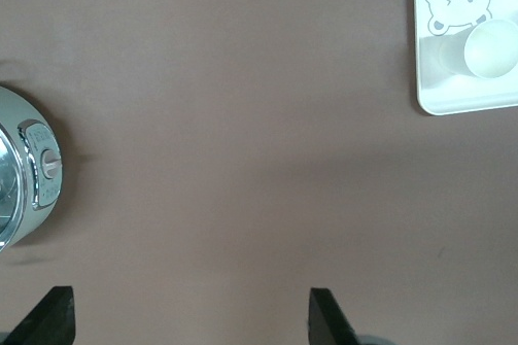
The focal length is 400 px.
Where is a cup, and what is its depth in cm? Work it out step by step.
Pixel: (486, 50)
Edges: (473, 27), (492, 78)
Size in pixels = sqrt((492 - 473)^2 + (78 - 27)^2) = 54 px
True size: about 7.5 cm
Distance = focal length * true size / size in pixels = 400 * 7.5 / 54 = 55.6 cm
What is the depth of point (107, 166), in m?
0.628
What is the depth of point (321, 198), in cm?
63.5
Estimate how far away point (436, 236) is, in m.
0.647
